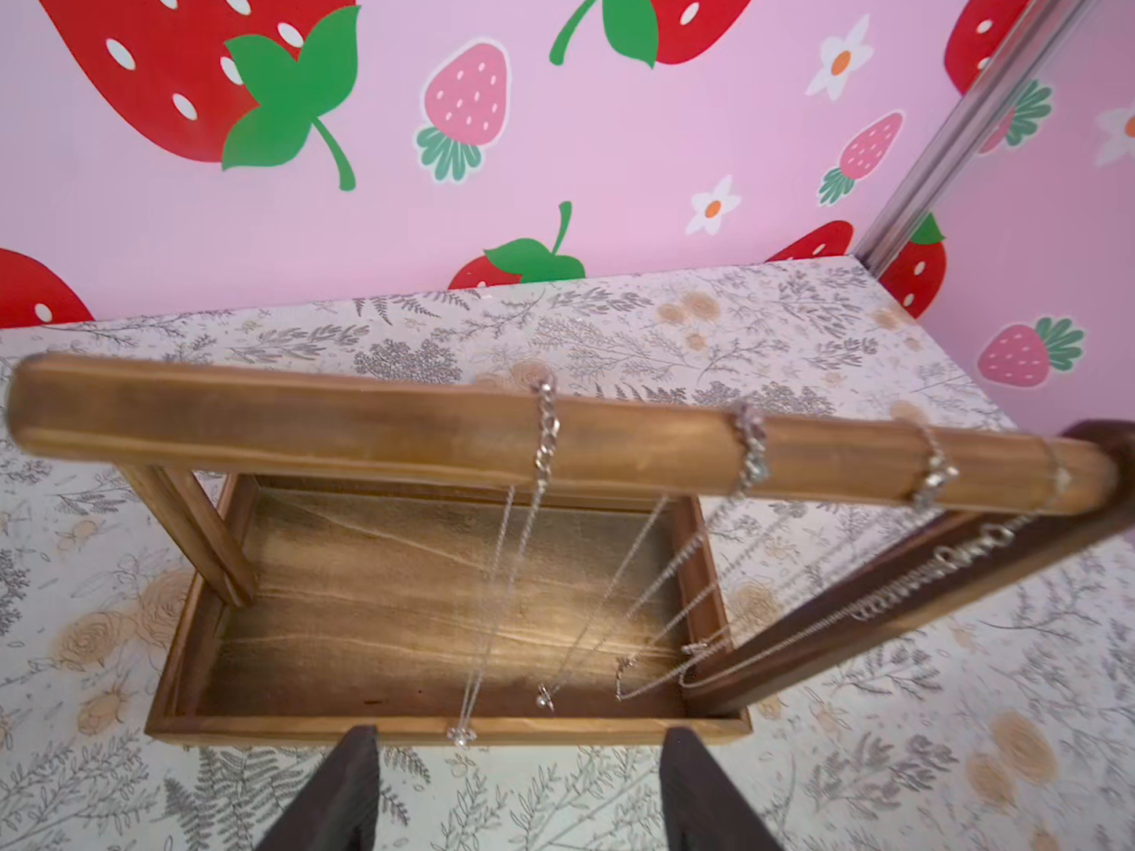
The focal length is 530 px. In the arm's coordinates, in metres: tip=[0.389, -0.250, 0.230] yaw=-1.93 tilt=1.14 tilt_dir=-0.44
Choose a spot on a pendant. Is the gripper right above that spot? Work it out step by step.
Pendant: at (459, 736)
Where the gripper would land: (466, 834)
Gap right in the picture ≈ -0.007 m
Gap up in the picture ≈ 0.039 m
Picture right, in the arm's axes = (cos(yaw), sin(yaw)) = (cos(-1.93), sin(-1.93)) = (-0.352, -0.936)
Picture up, in the arm's axes = (-sin(yaw), cos(yaw)) = (0.936, -0.352)
Move = gap right × picture right + gap up × picture up = -0.007 × (-0.352, -0.936) + 0.039 × (0.936, -0.352) = (0.039, -0.007) m
Target = tip + move = (0.389, -0.250) + (0.039, -0.007) = (0.428, -0.257) m
Distance to move = √(0.039² + (-0.007)²) = 0.040 m
Lined up (within 0.02 m)? 0.040 ≥ 0.02, so no
